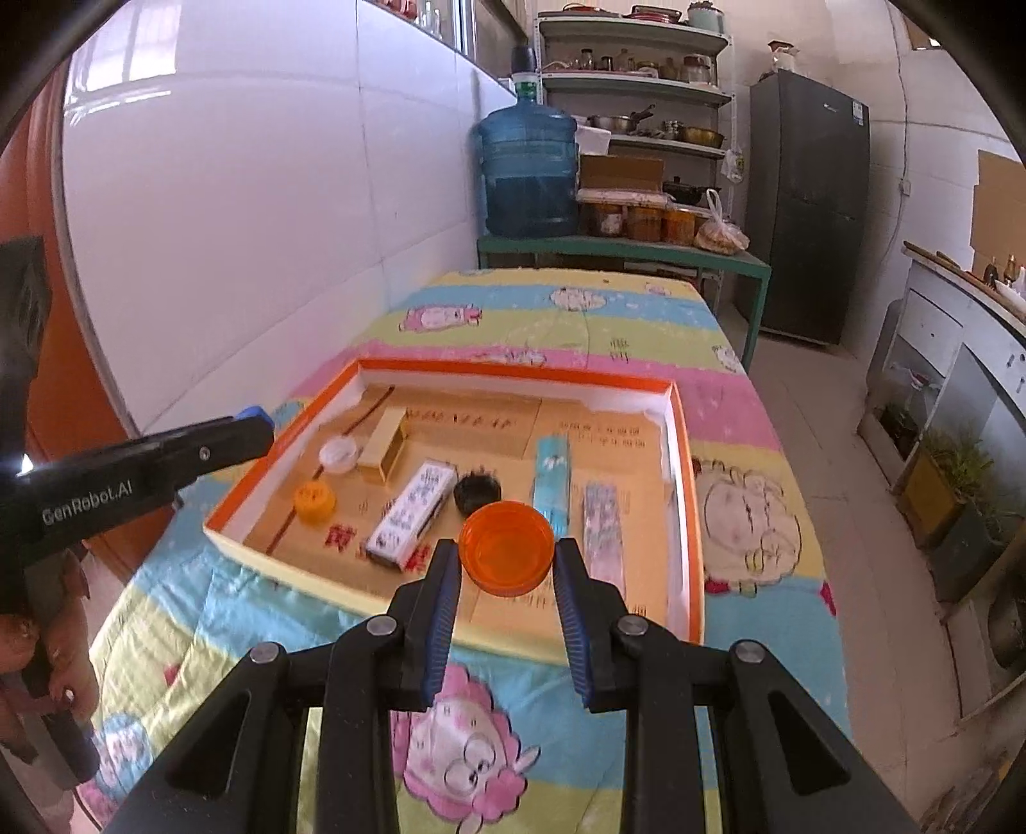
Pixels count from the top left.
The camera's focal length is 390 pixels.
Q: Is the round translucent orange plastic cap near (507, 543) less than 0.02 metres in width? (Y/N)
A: N
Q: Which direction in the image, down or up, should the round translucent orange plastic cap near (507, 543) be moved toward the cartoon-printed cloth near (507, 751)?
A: down
